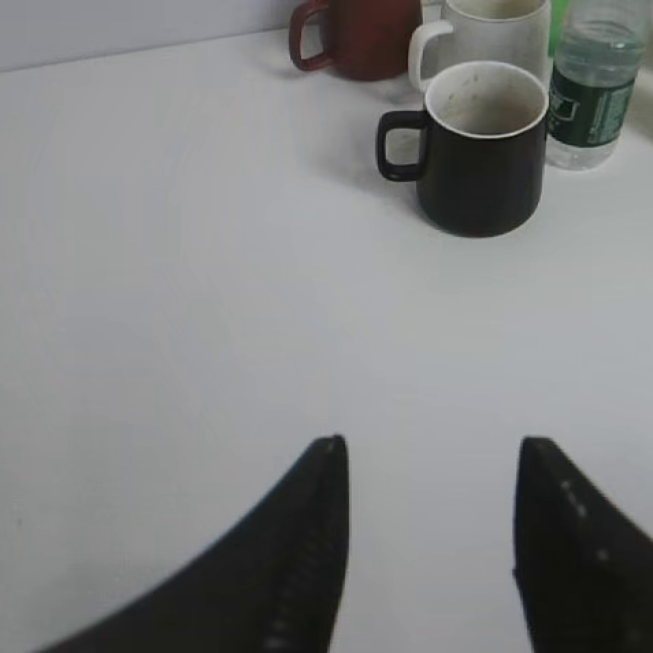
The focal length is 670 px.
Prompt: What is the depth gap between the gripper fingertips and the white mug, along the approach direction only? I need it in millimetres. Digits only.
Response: 438

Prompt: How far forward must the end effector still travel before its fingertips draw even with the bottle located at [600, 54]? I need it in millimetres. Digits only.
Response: 377

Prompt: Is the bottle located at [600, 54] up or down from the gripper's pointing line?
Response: up

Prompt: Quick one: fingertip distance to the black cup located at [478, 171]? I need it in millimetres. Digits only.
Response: 336

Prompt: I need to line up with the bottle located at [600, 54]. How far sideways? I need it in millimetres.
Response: right by 117

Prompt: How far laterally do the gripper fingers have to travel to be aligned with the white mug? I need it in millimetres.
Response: right by 57

